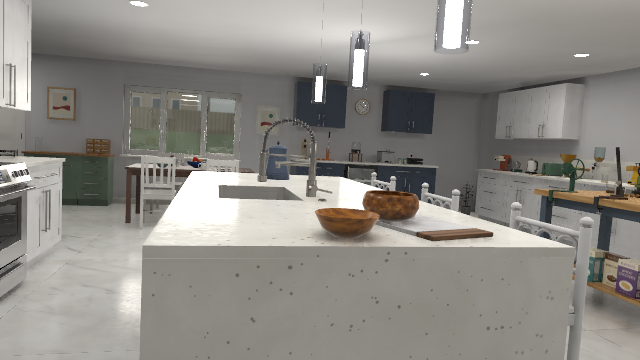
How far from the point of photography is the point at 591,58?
5.423 metres

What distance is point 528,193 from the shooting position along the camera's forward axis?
6807 millimetres

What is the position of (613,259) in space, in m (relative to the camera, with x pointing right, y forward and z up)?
(2.246, 3.507, -0.608)

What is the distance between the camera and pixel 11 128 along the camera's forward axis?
732.3 centimetres

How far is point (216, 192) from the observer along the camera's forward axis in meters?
2.308

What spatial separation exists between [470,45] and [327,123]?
3.425m

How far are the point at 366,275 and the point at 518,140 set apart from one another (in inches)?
298.87

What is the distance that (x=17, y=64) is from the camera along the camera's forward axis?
4.011 m

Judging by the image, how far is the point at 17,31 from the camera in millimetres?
3985

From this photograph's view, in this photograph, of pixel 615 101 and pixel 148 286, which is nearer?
pixel 148 286

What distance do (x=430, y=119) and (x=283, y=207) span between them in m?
7.122

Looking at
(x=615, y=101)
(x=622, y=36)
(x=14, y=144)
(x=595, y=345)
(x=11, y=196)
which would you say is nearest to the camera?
(x=595, y=345)

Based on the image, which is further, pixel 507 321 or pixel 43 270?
pixel 43 270

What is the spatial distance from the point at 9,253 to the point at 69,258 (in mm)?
1094

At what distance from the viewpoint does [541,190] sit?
4.037 metres

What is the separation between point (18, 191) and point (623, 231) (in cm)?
592.8

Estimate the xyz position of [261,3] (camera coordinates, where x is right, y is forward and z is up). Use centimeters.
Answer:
(-51.0, 399.5, 153.9)

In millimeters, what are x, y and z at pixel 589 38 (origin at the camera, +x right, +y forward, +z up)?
(2667, 4535, 1400)

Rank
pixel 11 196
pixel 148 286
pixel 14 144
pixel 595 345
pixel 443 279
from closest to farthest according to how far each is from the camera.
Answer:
pixel 148 286
pixel 443 279
pixel 595 345
pixel 11 196
pixel 14 144

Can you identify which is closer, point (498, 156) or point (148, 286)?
point (148, 286)

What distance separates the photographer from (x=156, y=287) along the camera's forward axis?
113.3cm

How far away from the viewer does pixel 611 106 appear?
20.183ft

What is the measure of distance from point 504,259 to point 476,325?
0.211 meters
